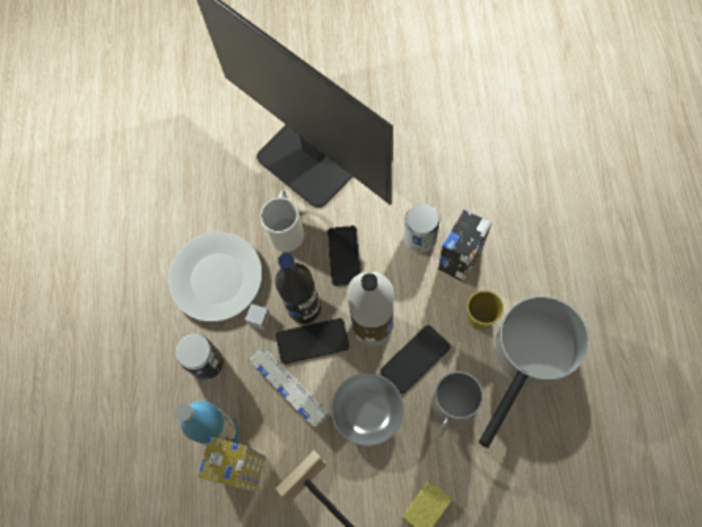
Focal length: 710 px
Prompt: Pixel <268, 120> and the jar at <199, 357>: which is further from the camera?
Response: Pixel <268, 120>

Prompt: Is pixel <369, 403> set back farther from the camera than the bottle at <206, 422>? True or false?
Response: True

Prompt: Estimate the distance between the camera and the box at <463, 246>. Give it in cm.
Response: 144 centimetres

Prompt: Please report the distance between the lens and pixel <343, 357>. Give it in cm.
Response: 152 centimetres

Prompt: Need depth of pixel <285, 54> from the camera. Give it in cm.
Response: 130 centimetres

